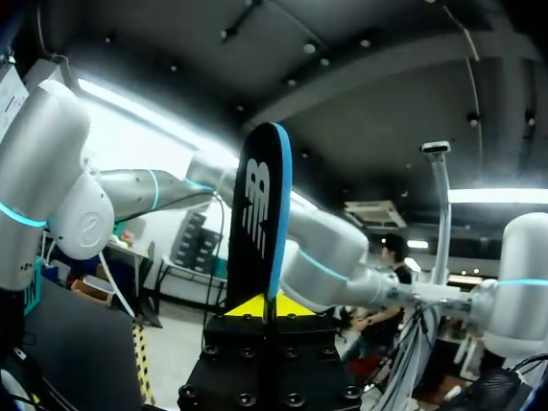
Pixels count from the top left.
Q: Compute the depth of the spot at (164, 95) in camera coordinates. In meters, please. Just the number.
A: 2.45
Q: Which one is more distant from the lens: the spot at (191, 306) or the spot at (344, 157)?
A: spot at (344, 157)
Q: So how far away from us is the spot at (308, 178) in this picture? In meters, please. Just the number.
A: 3.85
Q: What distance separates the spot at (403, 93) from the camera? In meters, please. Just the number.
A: 1.70
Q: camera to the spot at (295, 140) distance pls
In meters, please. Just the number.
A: 3.34
